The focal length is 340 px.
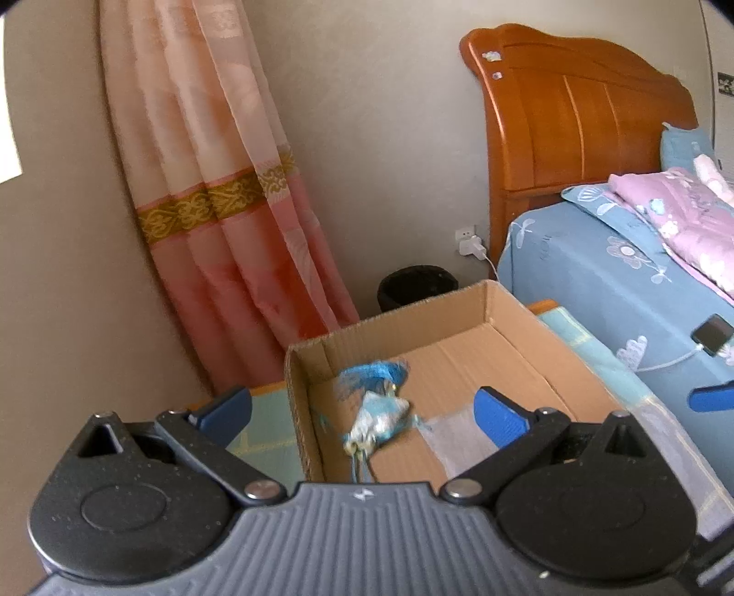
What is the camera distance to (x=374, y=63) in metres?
0.791

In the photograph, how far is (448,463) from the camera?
0.262m

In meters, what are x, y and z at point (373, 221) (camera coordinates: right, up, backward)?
(0.029, 0.275, -1.054)

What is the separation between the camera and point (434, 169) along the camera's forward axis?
40.00 inches

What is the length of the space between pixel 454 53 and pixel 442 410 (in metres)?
1.036

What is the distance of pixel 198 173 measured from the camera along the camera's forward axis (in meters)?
0.485

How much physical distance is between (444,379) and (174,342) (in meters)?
0.470

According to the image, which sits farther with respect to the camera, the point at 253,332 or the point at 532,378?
the point at 253,332

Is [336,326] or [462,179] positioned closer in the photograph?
[336,326]

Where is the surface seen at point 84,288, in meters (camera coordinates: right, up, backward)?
(-0.334, 0.024, -0.305)

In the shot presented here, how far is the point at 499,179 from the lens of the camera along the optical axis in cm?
93.6

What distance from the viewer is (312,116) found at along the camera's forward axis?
0.834 metres

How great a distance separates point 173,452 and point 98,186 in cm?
49.6

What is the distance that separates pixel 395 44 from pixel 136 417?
3.504 ft

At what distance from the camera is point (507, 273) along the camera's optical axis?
1040 mm

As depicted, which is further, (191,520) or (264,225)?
(264,225)

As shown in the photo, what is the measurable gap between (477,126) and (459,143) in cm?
9.1

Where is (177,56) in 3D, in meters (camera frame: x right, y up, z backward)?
(-0.298, 0.403, -0.370)

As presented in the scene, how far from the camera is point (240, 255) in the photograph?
1.865 ft

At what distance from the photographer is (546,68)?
796 millimetres

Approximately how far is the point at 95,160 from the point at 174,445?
0.521m

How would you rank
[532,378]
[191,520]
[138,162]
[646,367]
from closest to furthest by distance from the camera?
[191,520]
[532,378]
[138,162]
[646,367]

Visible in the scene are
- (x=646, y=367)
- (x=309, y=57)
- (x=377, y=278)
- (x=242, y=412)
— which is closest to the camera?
(x=242, y=412)
